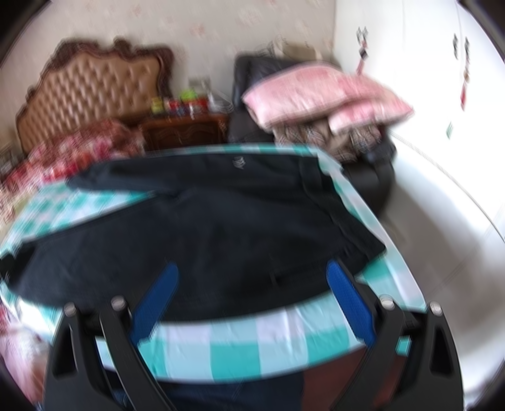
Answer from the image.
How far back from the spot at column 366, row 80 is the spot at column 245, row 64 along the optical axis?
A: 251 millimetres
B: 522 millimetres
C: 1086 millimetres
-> A
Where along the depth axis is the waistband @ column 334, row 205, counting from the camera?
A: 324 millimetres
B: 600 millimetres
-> A
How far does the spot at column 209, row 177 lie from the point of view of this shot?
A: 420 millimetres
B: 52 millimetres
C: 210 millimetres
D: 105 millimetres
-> A
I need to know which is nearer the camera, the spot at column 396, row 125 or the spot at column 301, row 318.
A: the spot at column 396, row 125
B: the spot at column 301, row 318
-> B
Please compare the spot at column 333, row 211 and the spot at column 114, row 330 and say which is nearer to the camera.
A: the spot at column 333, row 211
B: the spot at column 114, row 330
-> B
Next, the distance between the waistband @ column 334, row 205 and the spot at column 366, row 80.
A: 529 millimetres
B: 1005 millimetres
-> B
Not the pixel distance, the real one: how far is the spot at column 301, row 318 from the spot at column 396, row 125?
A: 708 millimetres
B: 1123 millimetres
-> B
